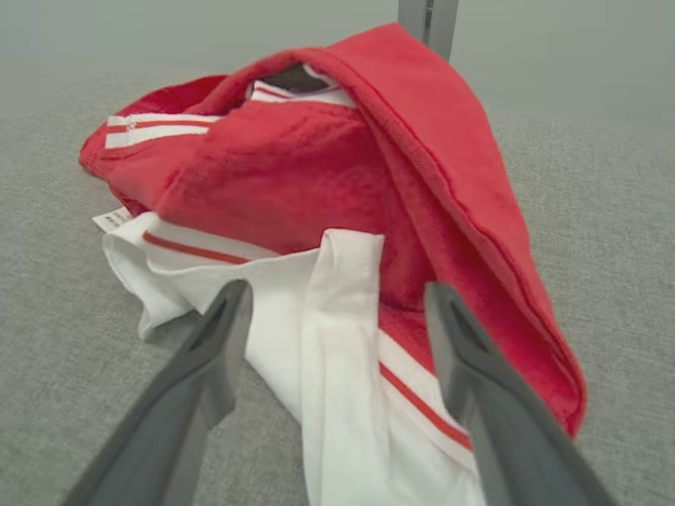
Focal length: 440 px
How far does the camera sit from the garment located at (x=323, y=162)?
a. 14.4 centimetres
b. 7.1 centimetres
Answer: a. 14.4 centimetres
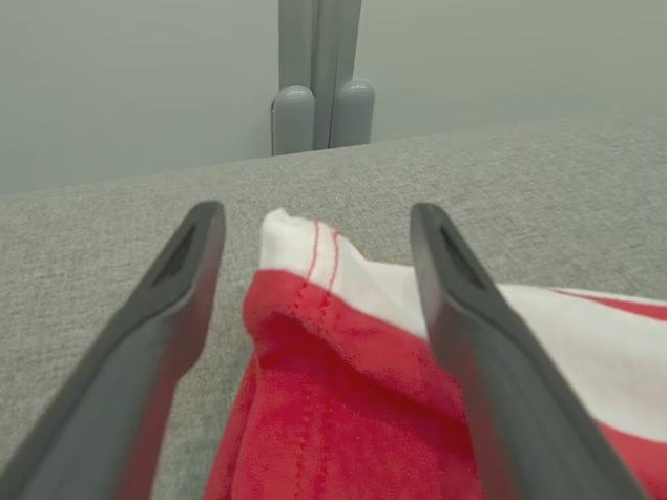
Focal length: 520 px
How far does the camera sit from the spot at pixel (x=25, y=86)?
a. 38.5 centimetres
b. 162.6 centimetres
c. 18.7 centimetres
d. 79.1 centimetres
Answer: a. 38.5 centimetres
